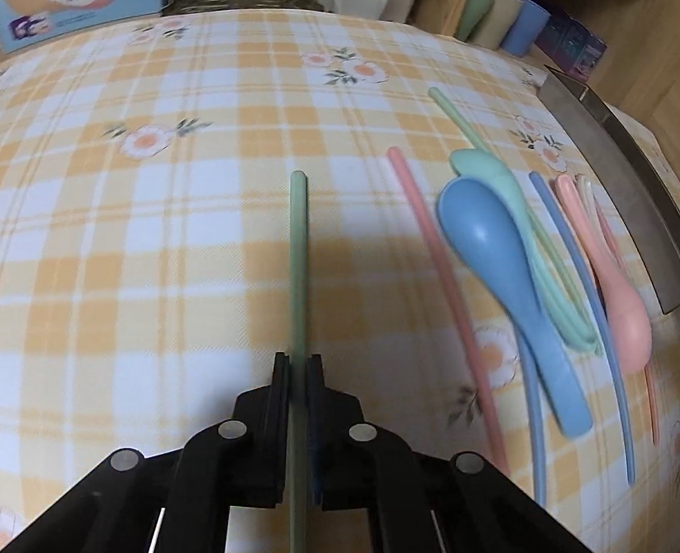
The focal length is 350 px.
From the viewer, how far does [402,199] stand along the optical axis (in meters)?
0.18

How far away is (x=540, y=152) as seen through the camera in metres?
0.25

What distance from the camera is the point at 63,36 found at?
10.71 inches

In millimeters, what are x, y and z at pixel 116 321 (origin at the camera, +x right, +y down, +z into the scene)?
(-91, 19, 121)

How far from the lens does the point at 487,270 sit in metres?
0.16

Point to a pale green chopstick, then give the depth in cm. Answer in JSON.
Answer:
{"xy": [299, 248], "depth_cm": 15.5}

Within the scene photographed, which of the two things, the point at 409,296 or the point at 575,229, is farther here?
the point at 575,229

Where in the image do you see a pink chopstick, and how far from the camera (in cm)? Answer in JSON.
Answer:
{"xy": [441, 265], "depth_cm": 16.8}

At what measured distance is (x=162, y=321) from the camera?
0.414 ft

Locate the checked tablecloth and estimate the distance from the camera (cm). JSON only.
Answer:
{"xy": [100, 265], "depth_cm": 13.0}

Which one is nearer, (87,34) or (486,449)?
(486,449)

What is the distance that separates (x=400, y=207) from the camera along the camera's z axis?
0.590ft

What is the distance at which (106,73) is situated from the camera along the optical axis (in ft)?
0.65

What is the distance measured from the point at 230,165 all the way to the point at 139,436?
13.7cm

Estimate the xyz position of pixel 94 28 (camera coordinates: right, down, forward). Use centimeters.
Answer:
(-31.0, -33.3, 28.6)

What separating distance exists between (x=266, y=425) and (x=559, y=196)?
9.77 inches

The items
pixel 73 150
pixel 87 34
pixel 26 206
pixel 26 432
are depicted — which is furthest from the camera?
pixel 87 34

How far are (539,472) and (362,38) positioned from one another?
358 millimetres

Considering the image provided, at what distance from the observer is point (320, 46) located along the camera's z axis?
255mm

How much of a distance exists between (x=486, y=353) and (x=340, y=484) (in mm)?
108

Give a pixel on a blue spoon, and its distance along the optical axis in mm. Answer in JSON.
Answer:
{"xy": [497, 260], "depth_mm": 160}
